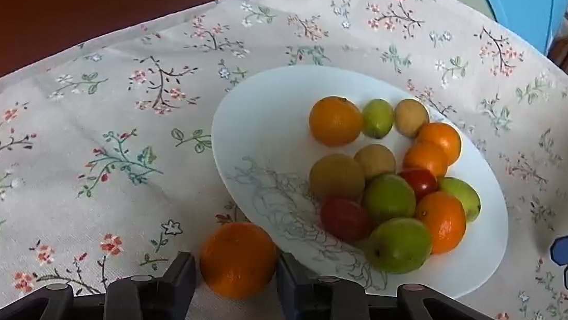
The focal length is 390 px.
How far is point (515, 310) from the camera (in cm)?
17.7
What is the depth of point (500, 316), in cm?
17.4
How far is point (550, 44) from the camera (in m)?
0.29
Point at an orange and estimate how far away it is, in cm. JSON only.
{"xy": [237, 263], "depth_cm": 15.0}
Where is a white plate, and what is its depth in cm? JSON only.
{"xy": [266, 150], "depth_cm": 22.9}
